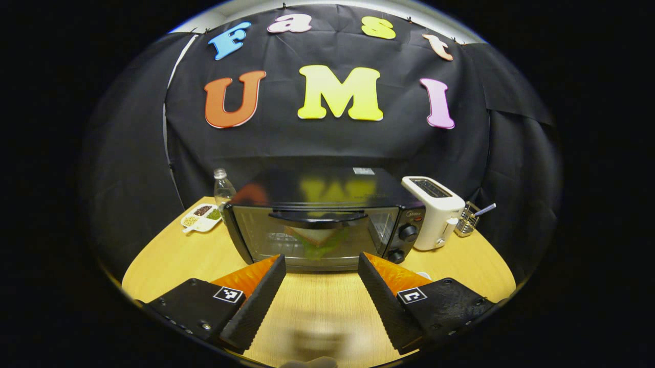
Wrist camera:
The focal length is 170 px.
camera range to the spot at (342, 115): 21.3 in
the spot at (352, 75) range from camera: 19.0 in
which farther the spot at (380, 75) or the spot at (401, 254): the spot at (380, 75)
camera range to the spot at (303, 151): 22.6 in
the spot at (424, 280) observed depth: 3.1 in
